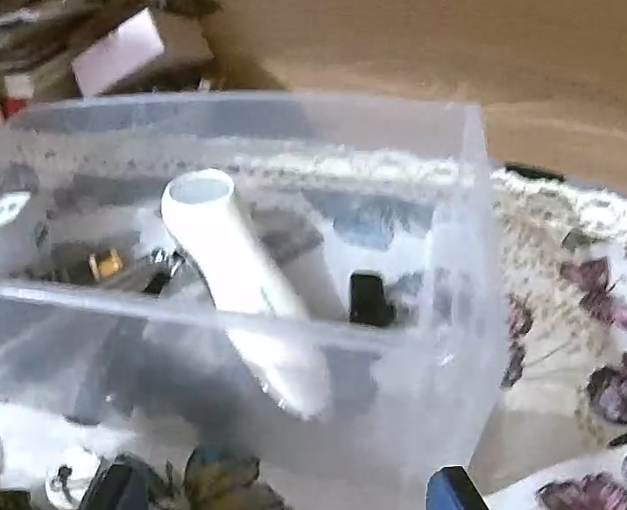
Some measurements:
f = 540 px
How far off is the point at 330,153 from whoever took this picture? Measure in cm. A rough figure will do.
Around 28cm
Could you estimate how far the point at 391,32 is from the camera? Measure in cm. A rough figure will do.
Around 35cm
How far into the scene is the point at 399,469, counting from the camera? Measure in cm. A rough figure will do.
Around 16cm
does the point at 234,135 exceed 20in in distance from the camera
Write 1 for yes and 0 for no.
0
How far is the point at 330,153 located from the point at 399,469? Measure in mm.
Around 172mm
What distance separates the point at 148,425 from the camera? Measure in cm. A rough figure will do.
Around 18cm
